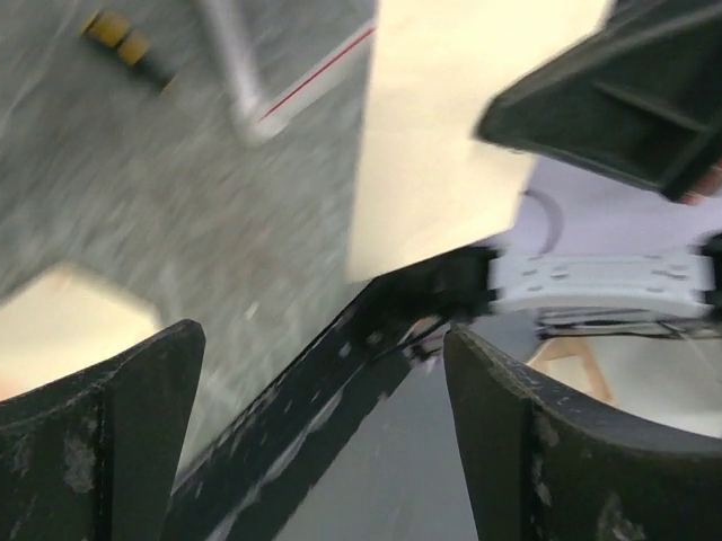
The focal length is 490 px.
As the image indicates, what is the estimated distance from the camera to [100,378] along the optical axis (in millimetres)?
94

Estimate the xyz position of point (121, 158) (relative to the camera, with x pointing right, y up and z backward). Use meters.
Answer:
(-0.222, 0.104, -0.440)

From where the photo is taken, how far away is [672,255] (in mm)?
496

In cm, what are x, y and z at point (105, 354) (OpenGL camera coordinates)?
(-21.8, -7.2, -40.4)

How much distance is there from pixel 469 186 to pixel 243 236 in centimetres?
39.4

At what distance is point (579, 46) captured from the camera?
0.135 m

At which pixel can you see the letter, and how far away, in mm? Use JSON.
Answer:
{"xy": [440, 123], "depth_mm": 132}

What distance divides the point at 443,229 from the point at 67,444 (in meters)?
0.121

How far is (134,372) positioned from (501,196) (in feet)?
0.411

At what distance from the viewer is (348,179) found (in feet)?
2.075

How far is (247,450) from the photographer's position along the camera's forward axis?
0.478m

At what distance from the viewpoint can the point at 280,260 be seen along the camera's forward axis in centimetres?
54.1

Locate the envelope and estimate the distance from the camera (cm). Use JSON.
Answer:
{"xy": [35, 339], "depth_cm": 37.2}

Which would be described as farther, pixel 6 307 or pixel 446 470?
pixel 446 470

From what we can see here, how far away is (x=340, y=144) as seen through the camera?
634mm

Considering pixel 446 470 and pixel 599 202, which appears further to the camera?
pixel 599 202

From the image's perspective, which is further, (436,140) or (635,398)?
(635,398)

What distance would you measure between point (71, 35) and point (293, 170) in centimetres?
25.3

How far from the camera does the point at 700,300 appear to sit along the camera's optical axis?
1.527ft
